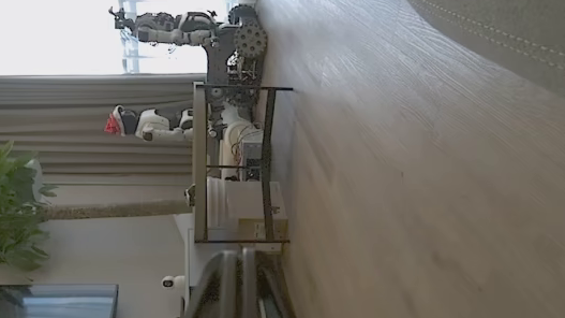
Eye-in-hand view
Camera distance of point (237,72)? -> Point (237,72) sits about 3.38 m away.
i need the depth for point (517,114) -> About 0.82 m.
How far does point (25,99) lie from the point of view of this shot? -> About 3.73 m.
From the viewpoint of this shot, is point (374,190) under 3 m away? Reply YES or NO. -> YES
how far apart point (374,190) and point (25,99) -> Around 3.16 m, point to point.
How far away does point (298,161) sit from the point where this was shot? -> Roughly 2.38 m.
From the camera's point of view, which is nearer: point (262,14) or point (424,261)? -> Point (424,261) is the nearer one.
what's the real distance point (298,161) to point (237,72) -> It comes to 1.20 m.
